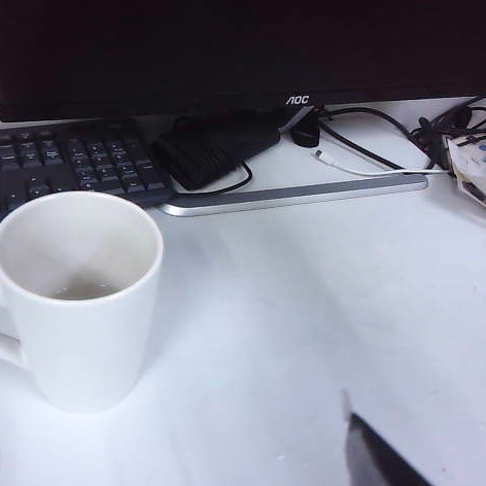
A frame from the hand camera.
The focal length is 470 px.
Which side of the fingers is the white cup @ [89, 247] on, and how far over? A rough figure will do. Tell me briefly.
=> Laterally, the white cup @ [89, 247] lies away from the gripper tips by 7 centimetres left.
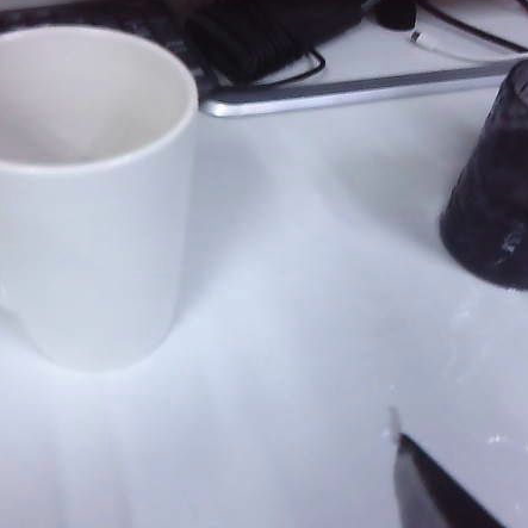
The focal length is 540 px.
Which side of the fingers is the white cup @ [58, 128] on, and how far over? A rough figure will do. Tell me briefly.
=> Laterally, the white cup @ [58, 128] lies away from the gripper tips by 6 centimetres left.
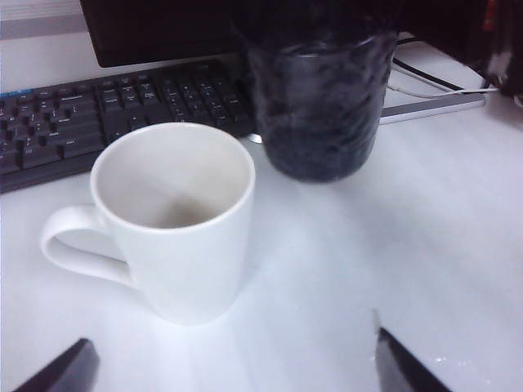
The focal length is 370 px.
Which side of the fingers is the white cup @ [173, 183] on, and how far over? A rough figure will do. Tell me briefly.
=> Laterally, the white cup @ [173, 183] lies away from the gripper tips by 6 centimetres left.
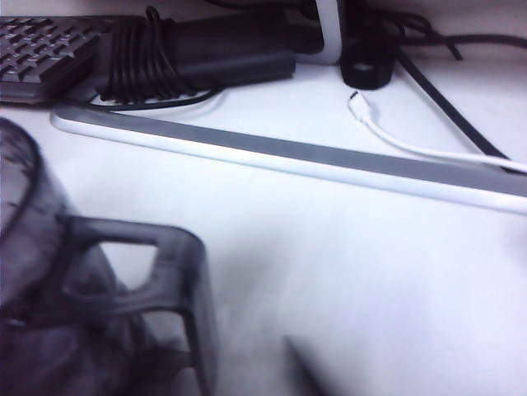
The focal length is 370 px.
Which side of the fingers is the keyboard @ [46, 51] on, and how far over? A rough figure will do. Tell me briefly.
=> Laterally, the keyboard @ [46, 51] lies away from the gripper tips by 17 centimetres left.
